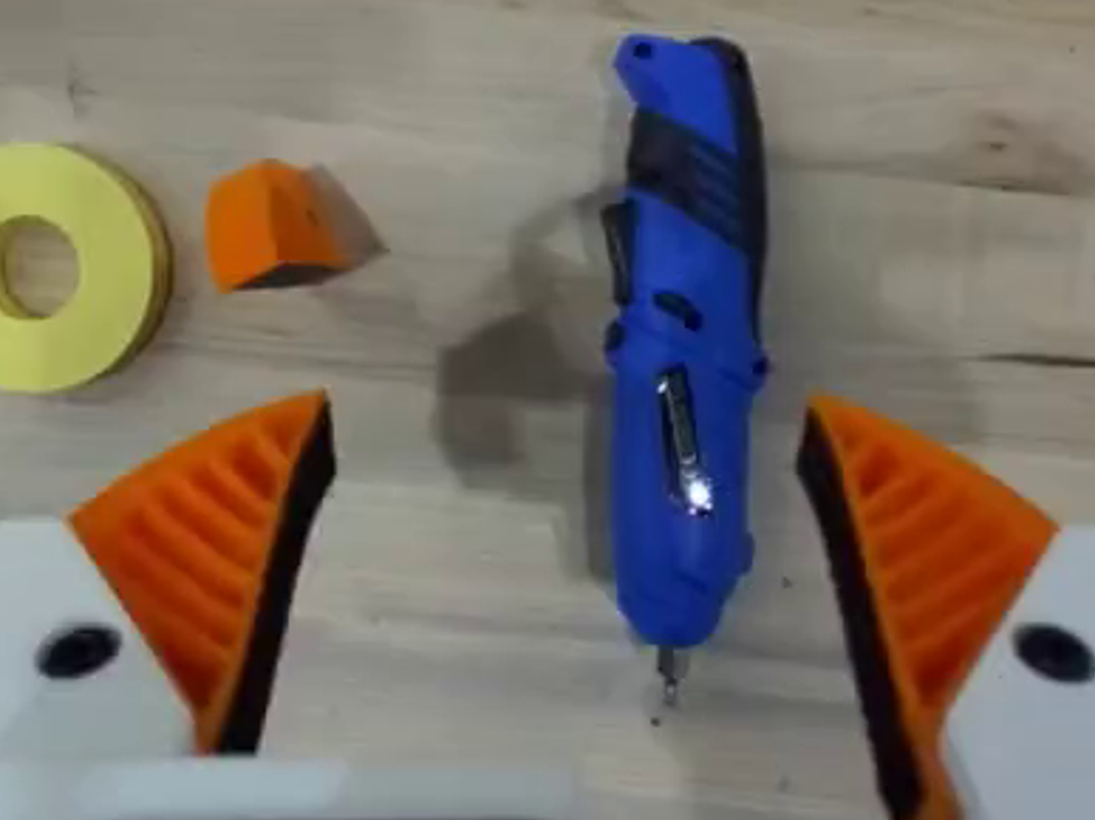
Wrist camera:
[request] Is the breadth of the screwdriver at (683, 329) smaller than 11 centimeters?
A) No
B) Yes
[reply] B)
